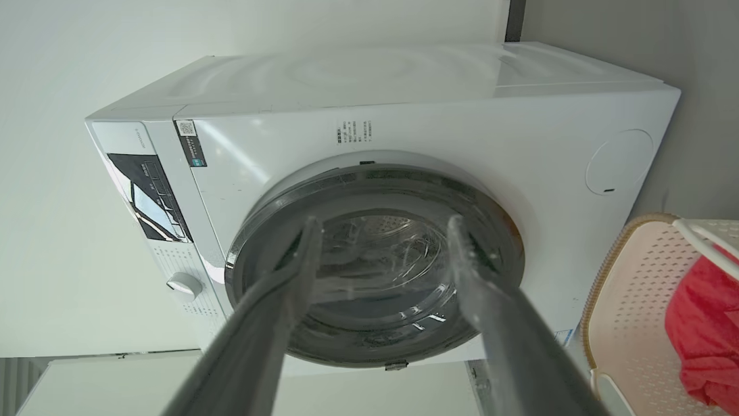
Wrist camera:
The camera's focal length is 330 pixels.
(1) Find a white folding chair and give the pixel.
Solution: I can't find the white folding chair in this picture.
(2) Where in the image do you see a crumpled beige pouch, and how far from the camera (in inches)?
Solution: I can't see the crumpled beige pouch here.
